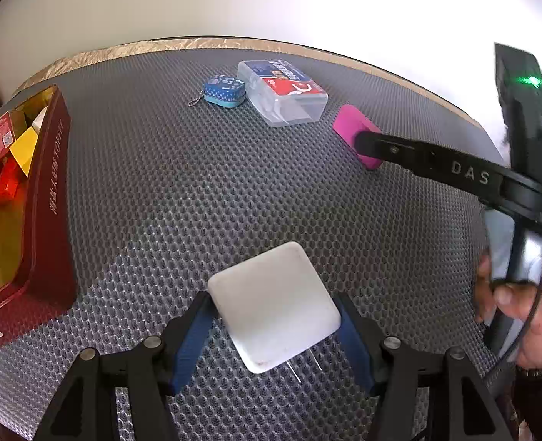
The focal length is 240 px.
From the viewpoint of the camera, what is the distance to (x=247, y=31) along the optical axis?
1.135ft

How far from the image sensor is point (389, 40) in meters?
0.335

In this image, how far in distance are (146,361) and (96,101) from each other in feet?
0.960

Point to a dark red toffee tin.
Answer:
(49, 196)

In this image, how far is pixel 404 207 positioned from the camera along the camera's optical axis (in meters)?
0.203

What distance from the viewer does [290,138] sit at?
21.5 centimetres

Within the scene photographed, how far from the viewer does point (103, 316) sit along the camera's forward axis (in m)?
0.115

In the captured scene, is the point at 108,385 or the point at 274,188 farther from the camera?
the point at 274,188

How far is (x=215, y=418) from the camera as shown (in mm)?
99

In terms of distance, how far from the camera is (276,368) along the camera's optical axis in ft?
0.396

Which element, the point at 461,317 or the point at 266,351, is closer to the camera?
the point at 266,351

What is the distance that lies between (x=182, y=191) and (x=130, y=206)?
0.138ft

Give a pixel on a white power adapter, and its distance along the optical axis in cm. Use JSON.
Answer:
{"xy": [274, 306], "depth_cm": 10.3}

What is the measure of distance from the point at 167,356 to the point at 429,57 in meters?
0.629

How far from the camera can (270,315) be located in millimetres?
101

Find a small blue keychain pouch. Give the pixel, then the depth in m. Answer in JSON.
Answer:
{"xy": [224, 89], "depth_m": 0.214}

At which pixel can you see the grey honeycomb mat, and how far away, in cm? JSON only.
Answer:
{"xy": [199, 181], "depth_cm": 17.6}

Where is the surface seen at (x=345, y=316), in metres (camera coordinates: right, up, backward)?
(0.035, -0.044, -0.100)

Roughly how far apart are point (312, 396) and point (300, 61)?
1.378 ft

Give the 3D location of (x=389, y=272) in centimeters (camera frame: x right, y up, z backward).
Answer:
(9.4, -4.0, -16.8)

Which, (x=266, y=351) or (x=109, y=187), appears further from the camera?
(x=109, y=187)

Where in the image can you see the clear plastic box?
[284, 94]
